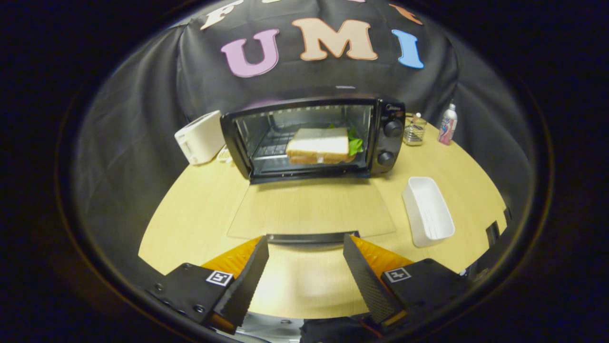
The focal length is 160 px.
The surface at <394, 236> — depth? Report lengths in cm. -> 22
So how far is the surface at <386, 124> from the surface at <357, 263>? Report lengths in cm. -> 25
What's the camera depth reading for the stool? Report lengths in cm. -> Not visible
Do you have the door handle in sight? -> Yes
